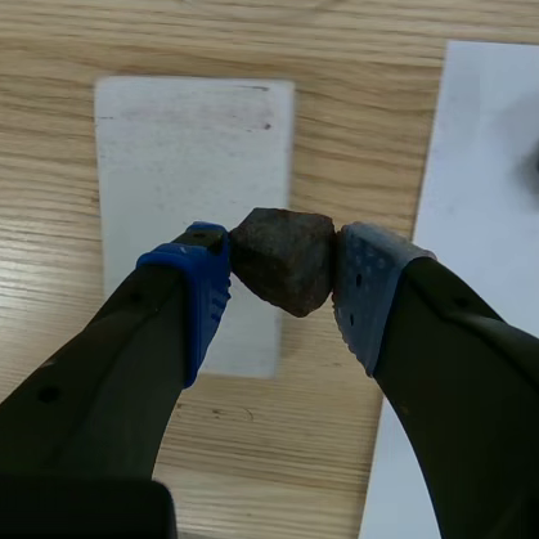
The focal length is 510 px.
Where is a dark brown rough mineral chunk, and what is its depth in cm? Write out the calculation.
Location: (279, 247)
Endpoints: (230, 259), (332, 265)
Span in pixels = sqrt((332 - 230)**2 + (265 - 259)**2) = 102 px
True span ~ 2.8 cm
Depth = focal length * true span / span in pixels = 510 * 2.8 / 102 = 14.0 cm
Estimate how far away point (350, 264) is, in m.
0.13
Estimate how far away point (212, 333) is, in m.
0.13
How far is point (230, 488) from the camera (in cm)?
21.5
